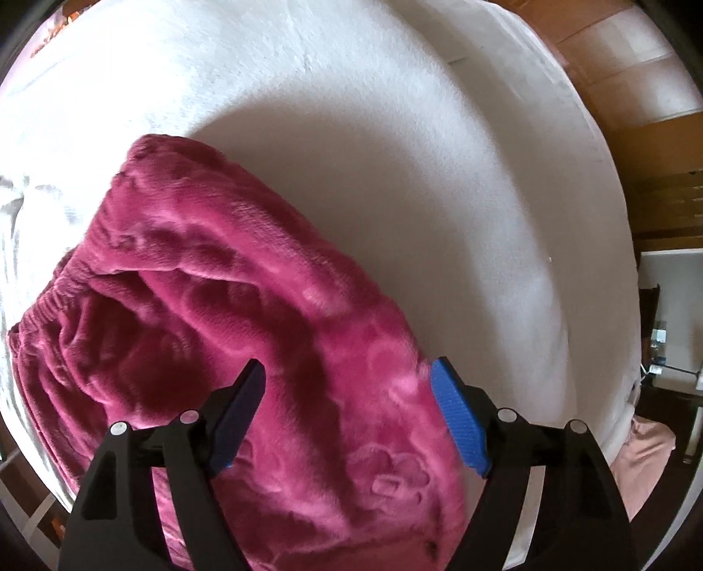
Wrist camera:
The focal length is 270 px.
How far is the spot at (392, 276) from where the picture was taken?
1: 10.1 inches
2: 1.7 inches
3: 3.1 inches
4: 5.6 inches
1
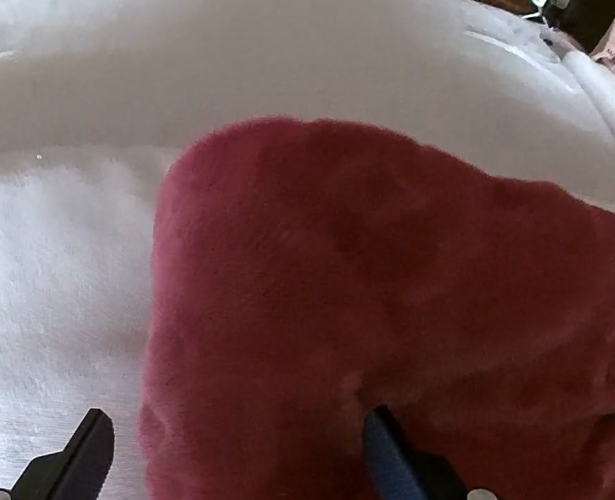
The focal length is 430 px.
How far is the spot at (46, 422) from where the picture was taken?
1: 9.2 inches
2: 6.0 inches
2
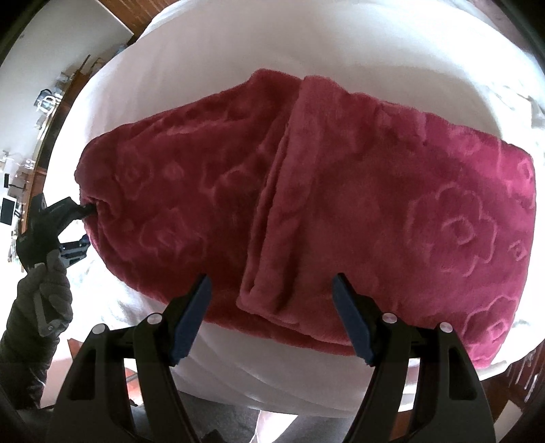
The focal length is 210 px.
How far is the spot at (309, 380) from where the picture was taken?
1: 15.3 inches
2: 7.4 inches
2
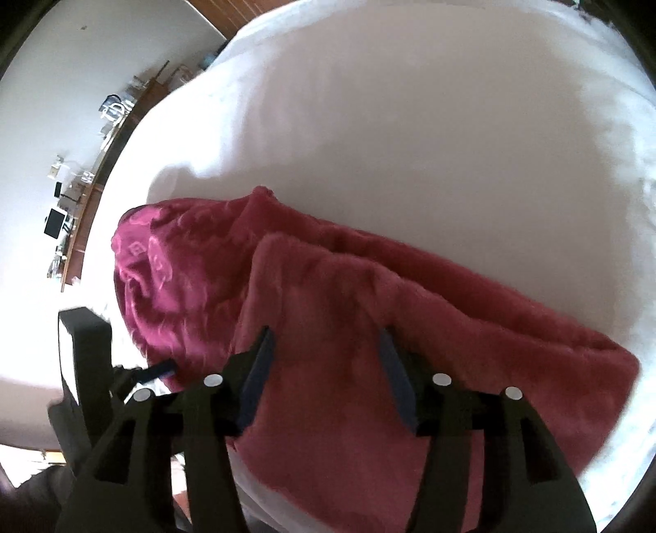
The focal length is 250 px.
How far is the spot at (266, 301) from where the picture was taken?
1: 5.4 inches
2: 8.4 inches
1
